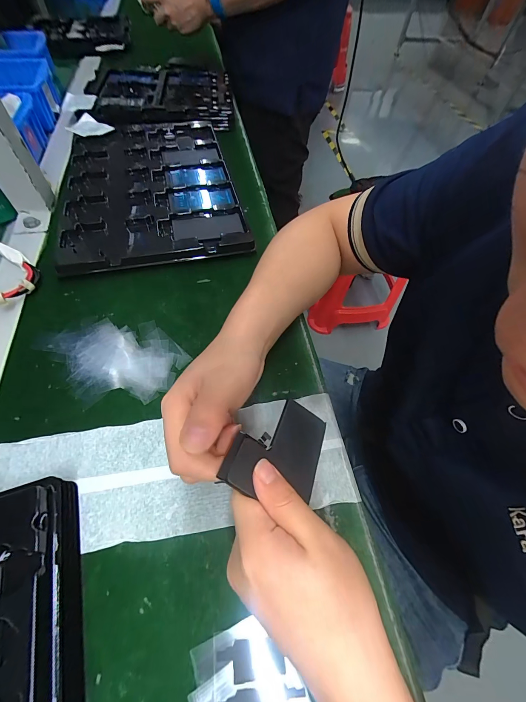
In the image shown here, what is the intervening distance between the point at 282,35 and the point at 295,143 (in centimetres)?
19.2

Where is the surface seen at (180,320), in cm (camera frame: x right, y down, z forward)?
(-9.0, -3.3, 31.3)

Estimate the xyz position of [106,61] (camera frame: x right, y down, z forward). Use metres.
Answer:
(-0.372, -0.688, 0.684)

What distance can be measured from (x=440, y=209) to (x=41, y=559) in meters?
0.37

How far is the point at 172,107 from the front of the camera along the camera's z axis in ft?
1.66

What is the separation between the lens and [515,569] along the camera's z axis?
0.18 meters

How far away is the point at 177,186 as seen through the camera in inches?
15.88

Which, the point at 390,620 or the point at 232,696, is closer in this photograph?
the point at 232,696

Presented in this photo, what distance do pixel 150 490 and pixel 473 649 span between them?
1.592 feet

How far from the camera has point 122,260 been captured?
326mm

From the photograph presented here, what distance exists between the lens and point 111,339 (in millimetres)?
293

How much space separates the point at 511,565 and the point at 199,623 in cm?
20.5

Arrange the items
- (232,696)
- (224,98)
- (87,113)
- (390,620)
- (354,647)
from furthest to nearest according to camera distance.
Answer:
(224,98) > (87,113) > (390,620) > (232,696) > (354,647)

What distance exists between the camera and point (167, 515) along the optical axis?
0.718 ft

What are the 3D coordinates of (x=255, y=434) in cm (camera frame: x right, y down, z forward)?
(-0.7, 7.4, 25.4)

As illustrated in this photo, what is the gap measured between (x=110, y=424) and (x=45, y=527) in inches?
3.27

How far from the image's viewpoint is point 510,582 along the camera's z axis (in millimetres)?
188

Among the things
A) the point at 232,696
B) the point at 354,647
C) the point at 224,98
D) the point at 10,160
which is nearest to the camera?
the point at 354,647

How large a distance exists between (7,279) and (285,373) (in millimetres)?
337

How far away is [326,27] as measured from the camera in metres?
0.56

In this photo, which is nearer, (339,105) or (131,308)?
(131,308)

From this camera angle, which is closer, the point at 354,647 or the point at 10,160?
the point at 354,647

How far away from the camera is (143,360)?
0.28 metres
